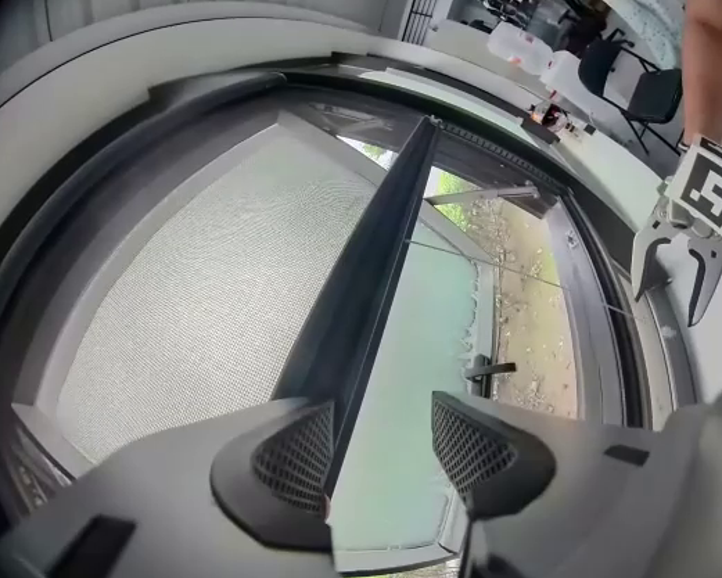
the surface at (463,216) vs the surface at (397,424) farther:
the surface at (463,216)
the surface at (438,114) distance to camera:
37 cm
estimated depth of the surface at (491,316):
49 cm
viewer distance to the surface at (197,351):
25 cm
